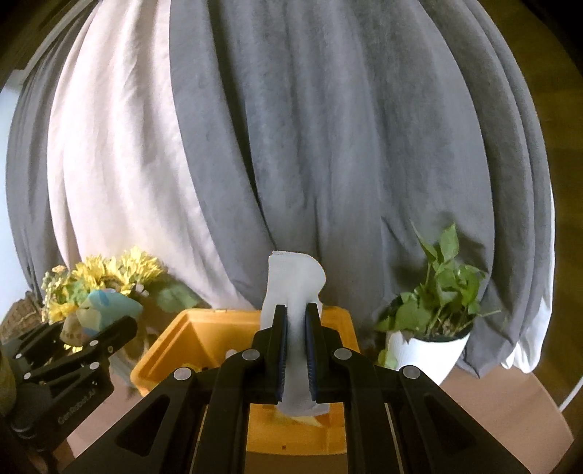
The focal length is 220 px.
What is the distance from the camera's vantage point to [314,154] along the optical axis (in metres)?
0.340

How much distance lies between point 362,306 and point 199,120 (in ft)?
1.404

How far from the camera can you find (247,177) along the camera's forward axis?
335 millimetres

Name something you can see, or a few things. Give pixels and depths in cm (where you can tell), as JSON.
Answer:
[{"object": "white sock", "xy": [294, 288], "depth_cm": 13.1}, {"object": "potted plant", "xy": [434, 310]}]

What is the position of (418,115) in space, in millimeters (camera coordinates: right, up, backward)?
(189, 208, -259)

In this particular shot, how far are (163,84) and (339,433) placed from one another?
0.675 metres

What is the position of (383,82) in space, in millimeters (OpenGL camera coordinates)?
(150, 286, -281)

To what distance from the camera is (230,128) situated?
0.289 metres

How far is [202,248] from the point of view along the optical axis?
43.3 centimetres

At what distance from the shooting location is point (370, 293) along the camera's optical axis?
14.55 inches

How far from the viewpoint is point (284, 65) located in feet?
0.894

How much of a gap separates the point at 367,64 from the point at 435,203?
26.4 centimetres

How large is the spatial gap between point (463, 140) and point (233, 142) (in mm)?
343

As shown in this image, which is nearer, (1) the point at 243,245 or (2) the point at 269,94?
(2) the point at 269,94

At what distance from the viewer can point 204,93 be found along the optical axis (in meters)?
0.270

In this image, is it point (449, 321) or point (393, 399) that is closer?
point (393, 399)

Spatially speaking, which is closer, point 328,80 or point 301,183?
point 328,80

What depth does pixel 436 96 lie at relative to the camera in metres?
0.221
